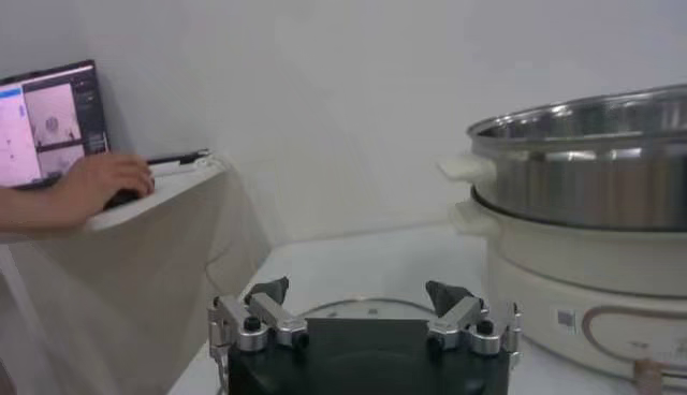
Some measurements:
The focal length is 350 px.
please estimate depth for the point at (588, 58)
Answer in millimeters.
601 millimeters
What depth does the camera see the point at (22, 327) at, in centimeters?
96.6 centimeters
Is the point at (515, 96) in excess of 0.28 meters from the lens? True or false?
true
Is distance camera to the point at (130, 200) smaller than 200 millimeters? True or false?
false
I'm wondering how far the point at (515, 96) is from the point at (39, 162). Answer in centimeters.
100.8 centimeters
